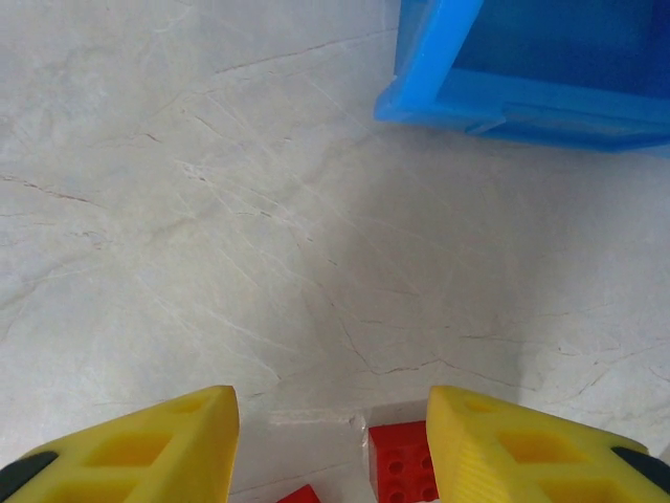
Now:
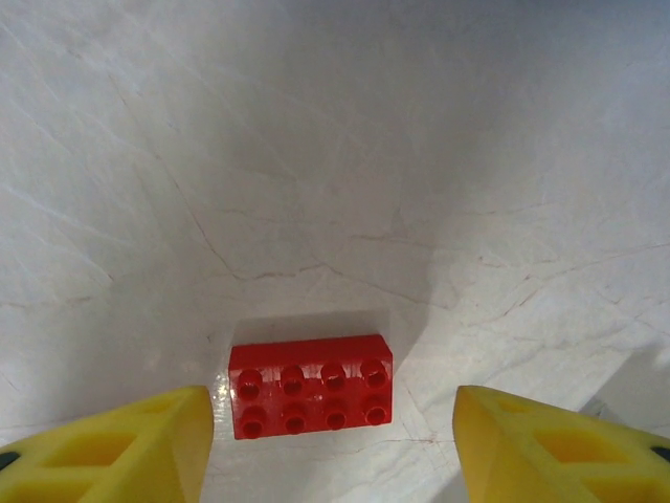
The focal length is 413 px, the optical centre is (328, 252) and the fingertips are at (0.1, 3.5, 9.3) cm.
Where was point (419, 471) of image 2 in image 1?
out of view
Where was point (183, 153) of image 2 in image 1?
[338, 281]
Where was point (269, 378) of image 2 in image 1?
[399, 453]
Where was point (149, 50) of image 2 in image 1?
[318, 209]
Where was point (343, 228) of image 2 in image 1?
[455, 331]
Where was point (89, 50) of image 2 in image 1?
[276, 211]
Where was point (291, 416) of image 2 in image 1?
[426, 486]
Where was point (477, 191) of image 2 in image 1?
[555, 297]
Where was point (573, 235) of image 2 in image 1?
[630, 327]
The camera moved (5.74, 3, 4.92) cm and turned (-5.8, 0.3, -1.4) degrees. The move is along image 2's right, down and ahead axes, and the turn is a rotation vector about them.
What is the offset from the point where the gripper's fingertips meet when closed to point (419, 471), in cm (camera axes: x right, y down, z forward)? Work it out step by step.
Same point in image 1: out of view, so can't triangulate
Estimated depth ≈ 19.8 cm
Right of the camera = (x − centre x) × depth ÷ focal length = (419 − 328) × 19.8 ÷ 413 = 4.4 cm
Down from the camera = (y − centre y) × depth ÷ focal length = (471 − 252) × 19.8 ÷ 413 = 10.5 cm
From the fingertips = (right, down, depth) − fingertips = (4.4, 10.5, 19.8) − (0.1, 3.5, 9.3) = (4.3, 7.0, 10.5) cm
If I closed now, would that point be between the fingertips? no
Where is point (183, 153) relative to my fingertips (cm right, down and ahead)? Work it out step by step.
Same point in image 1: (338, 281)
Lens distortion: small
With the camera's turn undone = (338, 281) rotated by (5.8, -0.3, 1.4) degrees = (336, 239)
Disparity in x = 336 − 183 = 153 px
Pixels from centre = 336 − 328 = 8 px
Depth = (focal length × move right − pixels from centre × move ahead) ÷ disparity = (413 × 5.74 − 8 × 4.92) ÷ 153 = (2370.62 − 39.36) ÷ 153 = 2331.26 ÷ 153 = 15.2 cm
Right of the camera = (x − centre x) × depth ÷ focal length = (183 − 328) × 15.2 ÷ 413 = -5.3 cm
Down from the camera = (y − centre y) × depth ÷ focal length = (153 − 252) × 15.2 ÷ 413 = -3.6 cm
From the fingertips = (right, down, depth) − fingertips = (-5.3, -3.6, 15.2) − (0.1, 3.5, 9.3) = (-5.4, -7.1, 5.9) cm
If I closed now, would that point be between the fingertips? no
